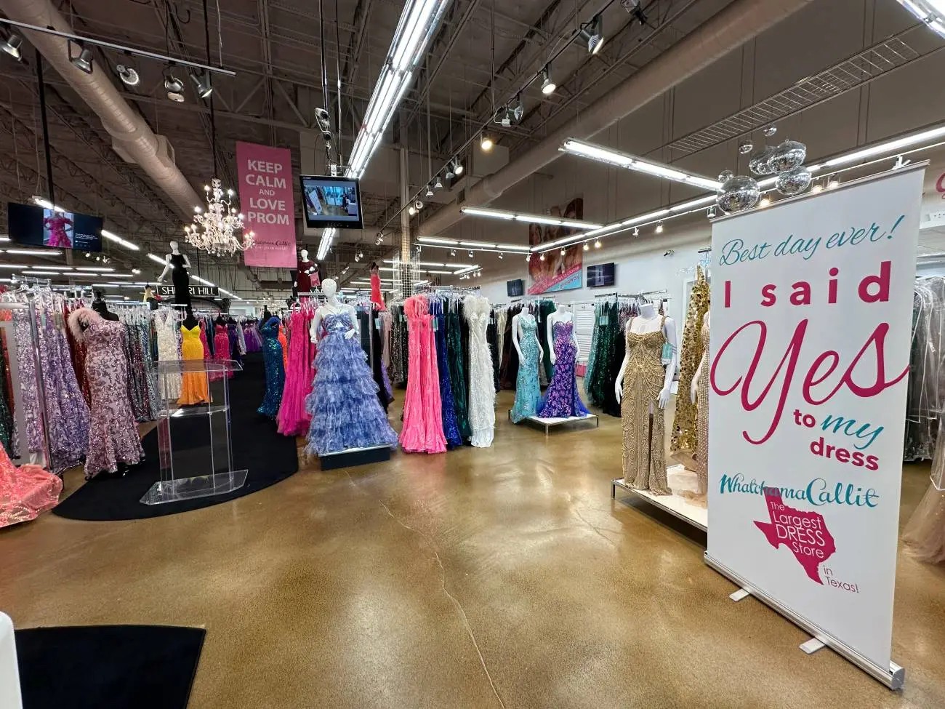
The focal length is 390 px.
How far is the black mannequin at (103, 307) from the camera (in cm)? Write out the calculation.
Edges: (95, 290), (115, 321)
Actual span ~ 39.6 cm
Span in the image = sqrt((115 - 95)**2 + (321 - 290)**2) = 37 px
Distance from the camera = focal length * actual span / span in the image = 390 * 39.6 / 37 = 417.4 cm
